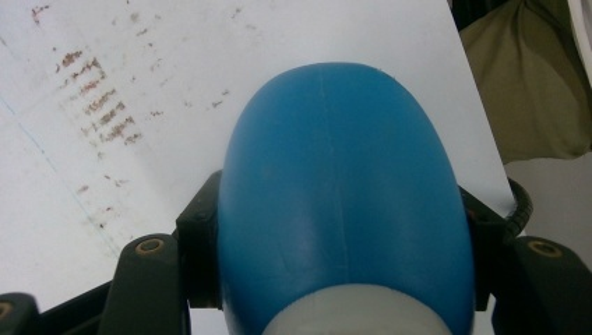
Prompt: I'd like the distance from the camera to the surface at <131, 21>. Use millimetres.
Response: 207 millimetres.

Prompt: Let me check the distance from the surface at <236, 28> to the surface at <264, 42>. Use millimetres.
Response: 21 millimetres.

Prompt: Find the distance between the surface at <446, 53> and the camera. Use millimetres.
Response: 201 millimetres.

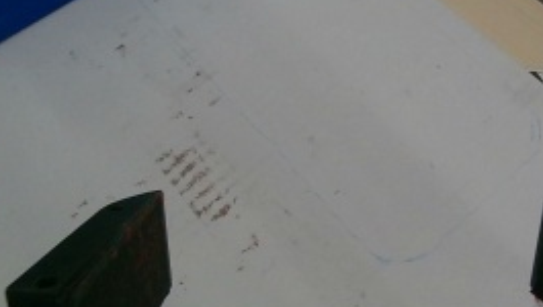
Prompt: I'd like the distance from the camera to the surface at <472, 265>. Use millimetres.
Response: 276 millimetres.

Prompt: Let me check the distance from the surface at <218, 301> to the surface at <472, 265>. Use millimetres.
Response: 167 millimetres.

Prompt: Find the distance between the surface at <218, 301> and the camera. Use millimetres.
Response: 285 millimetres.

